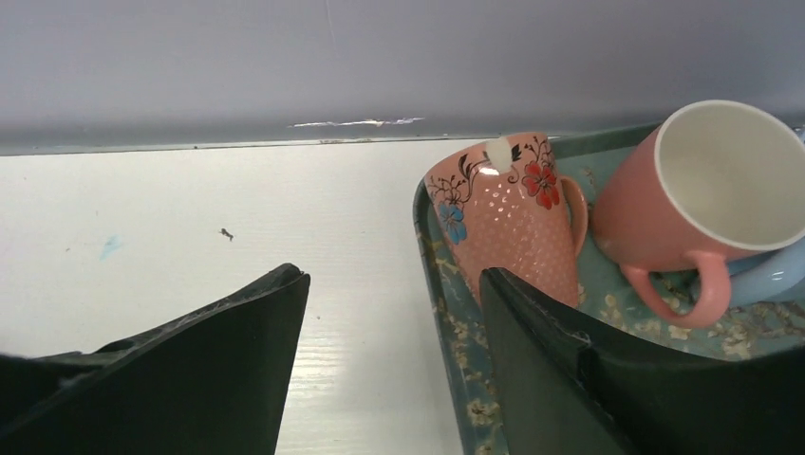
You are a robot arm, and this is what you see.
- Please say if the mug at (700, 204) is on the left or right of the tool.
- right
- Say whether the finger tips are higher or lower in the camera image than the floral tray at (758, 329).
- higher
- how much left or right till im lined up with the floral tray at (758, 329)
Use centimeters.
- right by 24.9 cm
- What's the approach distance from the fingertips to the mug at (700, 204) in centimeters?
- 9.9 cm
